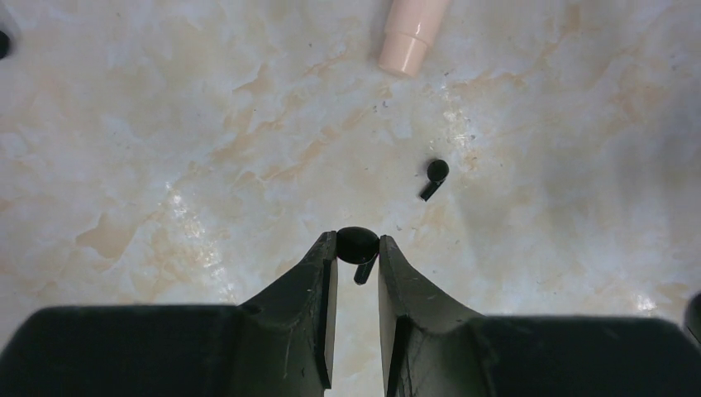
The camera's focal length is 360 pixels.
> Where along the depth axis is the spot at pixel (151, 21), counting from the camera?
Around 218 millimeters.
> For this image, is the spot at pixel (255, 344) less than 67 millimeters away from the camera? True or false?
true
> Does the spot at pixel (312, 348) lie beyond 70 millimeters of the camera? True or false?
true
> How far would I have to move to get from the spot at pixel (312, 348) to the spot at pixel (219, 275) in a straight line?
About 194 millimeters.
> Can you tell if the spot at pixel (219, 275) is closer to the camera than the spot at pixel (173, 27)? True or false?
false
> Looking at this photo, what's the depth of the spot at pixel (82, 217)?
241 millimeters.
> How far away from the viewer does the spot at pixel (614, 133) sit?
It's roughly 260 millimeters from the lens.
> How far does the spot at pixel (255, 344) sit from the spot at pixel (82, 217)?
Best guess: 265 millimeters.
